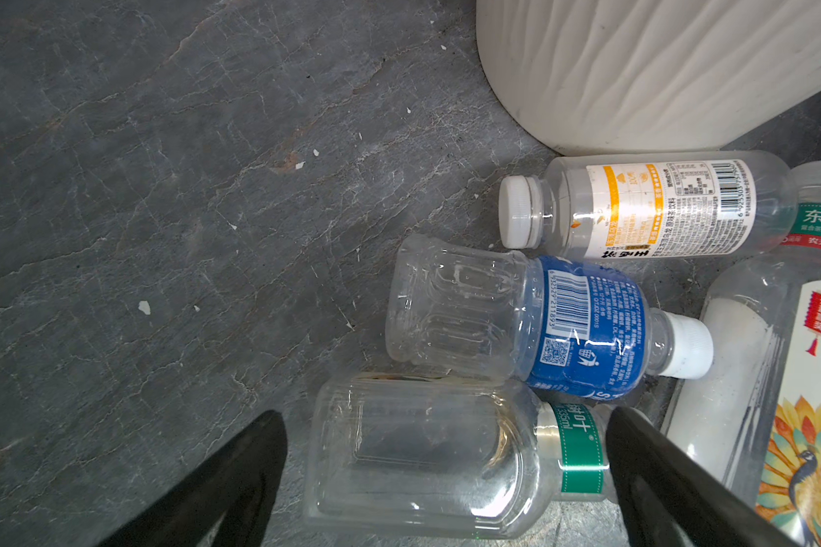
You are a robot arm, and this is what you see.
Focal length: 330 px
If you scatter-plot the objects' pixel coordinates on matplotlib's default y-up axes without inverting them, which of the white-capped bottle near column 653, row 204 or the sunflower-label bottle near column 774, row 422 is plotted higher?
the sunflower-label bottle

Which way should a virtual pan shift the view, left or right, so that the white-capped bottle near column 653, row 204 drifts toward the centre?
right

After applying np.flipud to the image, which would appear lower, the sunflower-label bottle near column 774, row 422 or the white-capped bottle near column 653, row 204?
the white-capped bottle

